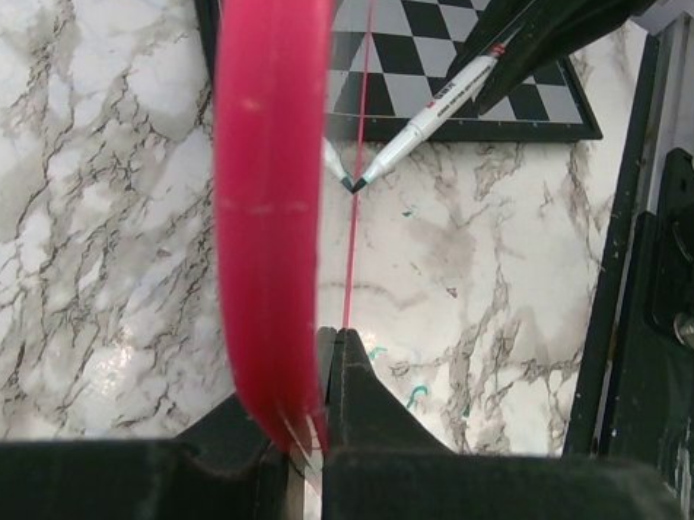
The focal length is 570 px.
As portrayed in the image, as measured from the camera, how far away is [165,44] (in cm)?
36.6

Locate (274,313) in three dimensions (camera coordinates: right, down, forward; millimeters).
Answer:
(-8, 6, 63)

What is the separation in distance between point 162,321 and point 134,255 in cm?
3.9

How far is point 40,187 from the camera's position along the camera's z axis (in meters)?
0.301

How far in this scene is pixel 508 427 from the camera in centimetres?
35.5

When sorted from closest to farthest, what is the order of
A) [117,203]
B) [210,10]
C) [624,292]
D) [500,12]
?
[500,12] → [117,203] → [210,10] → [624,292]

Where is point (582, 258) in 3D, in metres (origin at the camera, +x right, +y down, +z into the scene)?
(0.181, -0.001, 0.439)

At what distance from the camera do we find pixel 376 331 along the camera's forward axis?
34.5 cm

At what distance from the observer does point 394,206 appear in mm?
387

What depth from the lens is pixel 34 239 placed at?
0.948ft

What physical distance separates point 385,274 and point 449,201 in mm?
83

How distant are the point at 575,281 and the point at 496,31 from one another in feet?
0.823

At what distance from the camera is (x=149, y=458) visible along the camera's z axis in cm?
3.4

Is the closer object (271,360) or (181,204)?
(271,360)

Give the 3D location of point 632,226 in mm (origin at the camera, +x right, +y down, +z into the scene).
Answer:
(239, -28, 478)

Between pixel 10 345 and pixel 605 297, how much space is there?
0.393m

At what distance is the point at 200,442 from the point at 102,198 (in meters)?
0.266

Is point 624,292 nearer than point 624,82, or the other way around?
point 624,292

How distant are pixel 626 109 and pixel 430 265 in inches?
11.78

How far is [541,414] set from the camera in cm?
36.9

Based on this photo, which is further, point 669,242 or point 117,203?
point 669,242

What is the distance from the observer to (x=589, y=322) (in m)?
0.417

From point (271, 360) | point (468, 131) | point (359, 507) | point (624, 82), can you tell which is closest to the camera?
point (359, 507)
